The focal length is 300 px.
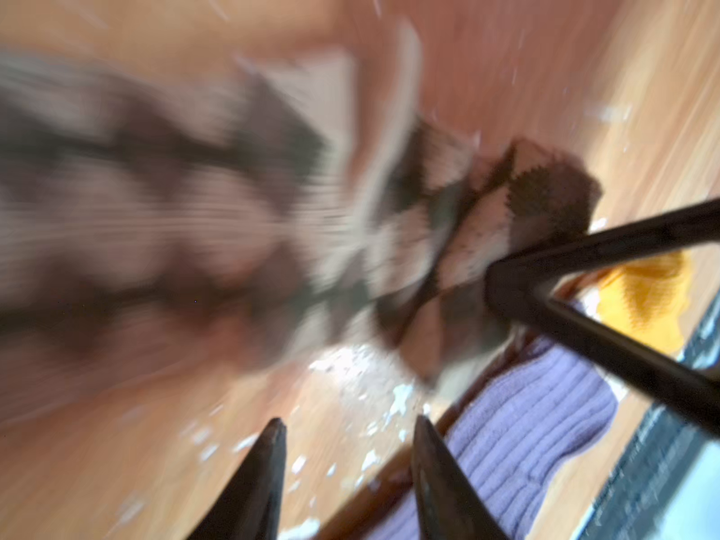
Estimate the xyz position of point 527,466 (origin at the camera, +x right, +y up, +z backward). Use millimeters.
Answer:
(93, -103, -178)

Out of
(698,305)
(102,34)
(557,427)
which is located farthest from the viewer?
(698,305)

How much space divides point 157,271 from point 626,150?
0.21 meters

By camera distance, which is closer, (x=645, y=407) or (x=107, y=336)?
(x=107, y=336)

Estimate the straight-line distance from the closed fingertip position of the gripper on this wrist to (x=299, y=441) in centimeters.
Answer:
4.7

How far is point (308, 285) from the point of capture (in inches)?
4.50

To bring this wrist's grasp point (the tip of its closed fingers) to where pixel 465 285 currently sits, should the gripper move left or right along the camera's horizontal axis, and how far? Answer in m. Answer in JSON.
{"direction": "right", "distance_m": 0.047}

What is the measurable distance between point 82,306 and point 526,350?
0.19 m

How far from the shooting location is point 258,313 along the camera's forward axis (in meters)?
0.11

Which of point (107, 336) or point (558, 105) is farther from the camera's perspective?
point (558, 105)

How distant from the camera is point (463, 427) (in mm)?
156

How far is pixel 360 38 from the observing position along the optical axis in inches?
3.87

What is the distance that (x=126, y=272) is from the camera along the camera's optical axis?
91 mm

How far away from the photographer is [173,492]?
0.12 metres

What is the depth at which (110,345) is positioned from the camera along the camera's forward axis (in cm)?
9.5

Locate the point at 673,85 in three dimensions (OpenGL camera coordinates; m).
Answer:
(0.156, 0.086, -0.157)

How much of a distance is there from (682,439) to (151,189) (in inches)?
16.05

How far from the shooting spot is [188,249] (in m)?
0.10

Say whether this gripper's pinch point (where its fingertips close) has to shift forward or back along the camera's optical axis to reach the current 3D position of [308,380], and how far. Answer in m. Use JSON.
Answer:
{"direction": "forward", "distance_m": 0.030}

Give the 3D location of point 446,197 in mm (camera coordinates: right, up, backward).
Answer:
(35, 28, -126)

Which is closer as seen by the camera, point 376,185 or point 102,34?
point 102,34

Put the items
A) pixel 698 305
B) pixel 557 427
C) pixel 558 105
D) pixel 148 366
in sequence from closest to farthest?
pixel 148 366 → pixel 558 105 → pixel 557 427 → pixel 698 305

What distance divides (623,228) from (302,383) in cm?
11.5

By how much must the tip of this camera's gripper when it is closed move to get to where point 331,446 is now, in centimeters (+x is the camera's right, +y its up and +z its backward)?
(-0.8, -2.7, -4.4)

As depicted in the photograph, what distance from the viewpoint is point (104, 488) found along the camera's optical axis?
10.7cm

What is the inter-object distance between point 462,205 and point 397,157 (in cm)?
3.6
